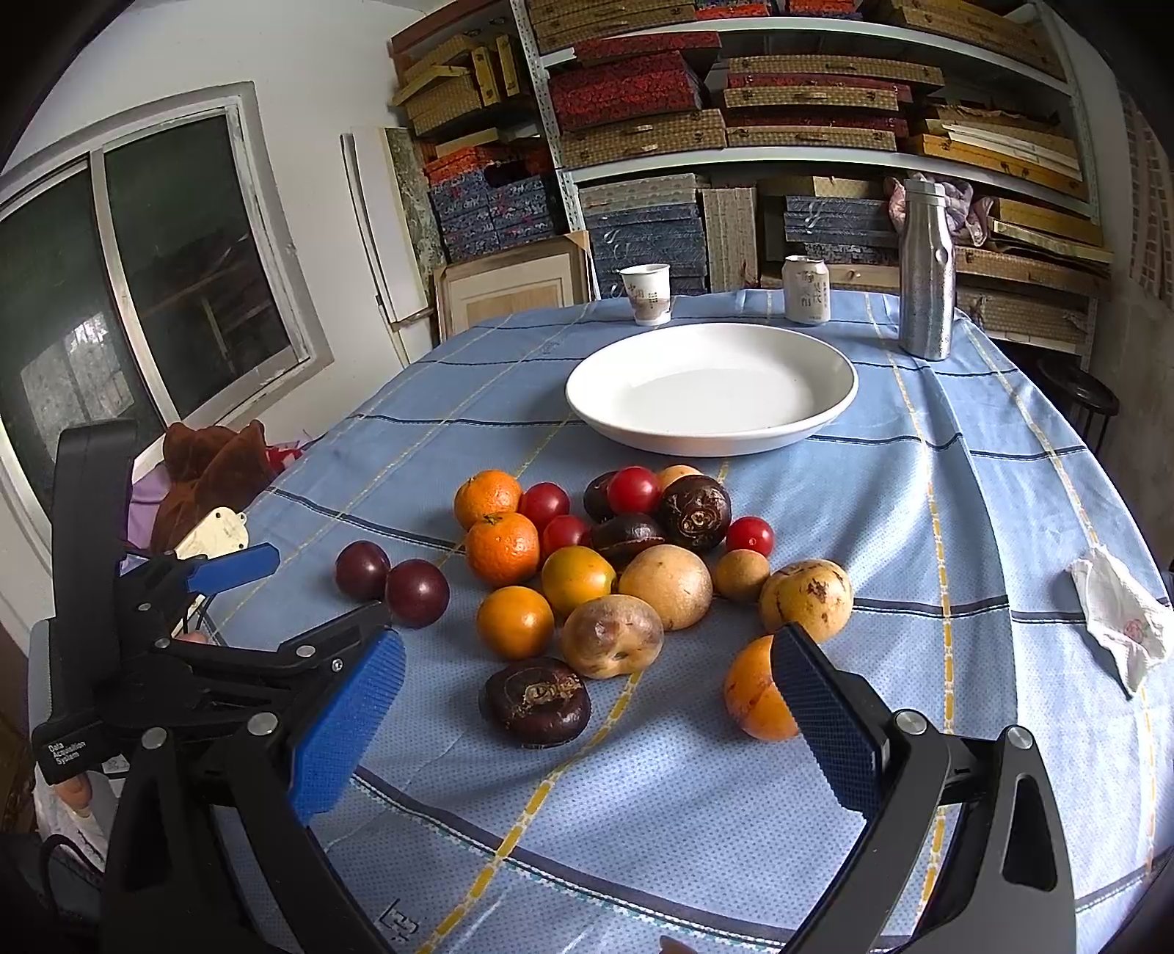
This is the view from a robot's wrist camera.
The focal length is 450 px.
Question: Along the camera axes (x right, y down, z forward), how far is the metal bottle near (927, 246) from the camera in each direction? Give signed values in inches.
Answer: (14.2, -10.7, 12.8)

